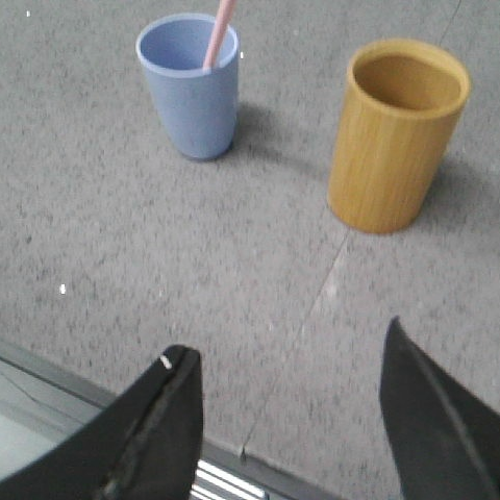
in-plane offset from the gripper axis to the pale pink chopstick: Left by 5 cm, then up by 8 cm.
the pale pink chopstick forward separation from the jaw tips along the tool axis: 29 cm.
